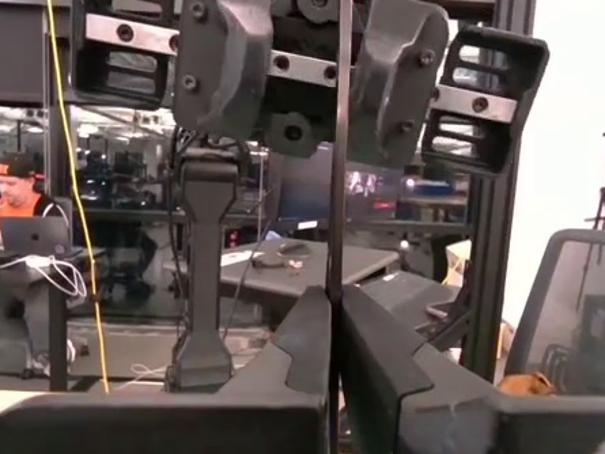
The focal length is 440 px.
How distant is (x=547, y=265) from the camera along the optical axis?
3.969ft

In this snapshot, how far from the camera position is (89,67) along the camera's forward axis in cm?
17.6

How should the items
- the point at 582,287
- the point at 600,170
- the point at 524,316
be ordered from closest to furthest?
the point at 582,287, the point at 524,316, the point at 600,170

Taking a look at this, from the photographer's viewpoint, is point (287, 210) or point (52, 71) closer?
point (287, 210)

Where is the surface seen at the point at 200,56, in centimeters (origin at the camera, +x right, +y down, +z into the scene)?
(-3.7, -6.2, 15.8)

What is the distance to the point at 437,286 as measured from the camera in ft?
4.05

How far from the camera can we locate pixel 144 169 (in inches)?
132.30

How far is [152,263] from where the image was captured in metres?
3.44

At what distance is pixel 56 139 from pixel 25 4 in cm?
92.6

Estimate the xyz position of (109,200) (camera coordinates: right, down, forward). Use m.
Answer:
(-1.498, -0.205, 3.351)

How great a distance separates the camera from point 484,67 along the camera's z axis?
0.18 metres

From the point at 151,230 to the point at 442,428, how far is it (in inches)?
140.52

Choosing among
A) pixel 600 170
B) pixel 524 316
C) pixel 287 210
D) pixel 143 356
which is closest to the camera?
pixel 287 210

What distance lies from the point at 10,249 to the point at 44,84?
154.8cm

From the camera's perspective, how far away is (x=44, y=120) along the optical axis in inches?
121.66

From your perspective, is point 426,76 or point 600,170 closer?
point 426,76

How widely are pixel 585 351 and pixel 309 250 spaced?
2.427ft

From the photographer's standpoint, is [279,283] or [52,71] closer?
[279,283]

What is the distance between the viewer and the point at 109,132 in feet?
10.82

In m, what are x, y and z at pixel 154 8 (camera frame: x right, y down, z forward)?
(-0.060, -0.088, 0.175)

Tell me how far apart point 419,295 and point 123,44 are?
3.459ft

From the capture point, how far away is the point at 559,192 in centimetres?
316.2

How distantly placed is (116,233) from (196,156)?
3.15 metres
